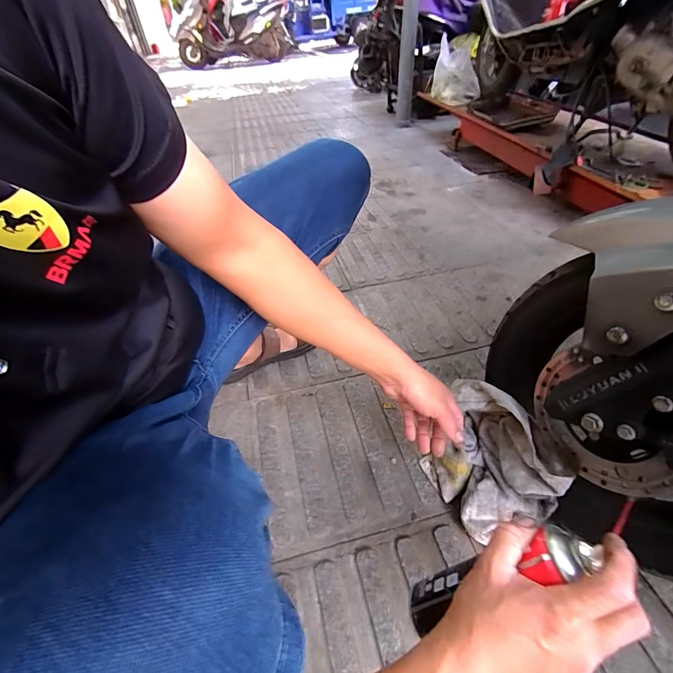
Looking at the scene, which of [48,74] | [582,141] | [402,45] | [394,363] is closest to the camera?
[48,74]

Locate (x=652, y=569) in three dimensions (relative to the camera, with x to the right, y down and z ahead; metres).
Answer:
(0.364, 0.268, 0.404)

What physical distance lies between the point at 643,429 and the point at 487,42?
1.974 metres

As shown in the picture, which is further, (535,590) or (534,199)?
(534,199)

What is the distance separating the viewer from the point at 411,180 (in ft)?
4.920

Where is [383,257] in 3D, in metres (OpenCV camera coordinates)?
(0.142, -0.237, 1.060)

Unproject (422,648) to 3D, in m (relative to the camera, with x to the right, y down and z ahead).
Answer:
(0.064, 0.234, 0.262)

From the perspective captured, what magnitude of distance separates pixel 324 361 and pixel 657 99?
1107 millimetres

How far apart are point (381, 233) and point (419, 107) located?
1603mm

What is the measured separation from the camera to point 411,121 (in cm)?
212.1

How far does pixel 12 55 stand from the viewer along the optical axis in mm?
151

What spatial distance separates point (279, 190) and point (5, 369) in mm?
361

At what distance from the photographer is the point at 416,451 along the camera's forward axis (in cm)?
61.0

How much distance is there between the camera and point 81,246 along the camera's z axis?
195 millimetres

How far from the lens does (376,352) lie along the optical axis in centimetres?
42.7

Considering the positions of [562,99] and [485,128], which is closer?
[485,128]

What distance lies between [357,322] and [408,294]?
0.546 metres

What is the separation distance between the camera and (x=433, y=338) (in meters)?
0.803

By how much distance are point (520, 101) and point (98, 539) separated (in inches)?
78.84

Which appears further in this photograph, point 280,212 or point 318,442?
point 318,442

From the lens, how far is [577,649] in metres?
0.235

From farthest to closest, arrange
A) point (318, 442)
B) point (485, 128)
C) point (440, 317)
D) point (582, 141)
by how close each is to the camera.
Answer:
1. point (485, 128)
2. point (582, 141)
3. point (440, 317)
4. point (318, 442)

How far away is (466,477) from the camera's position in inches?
20.94
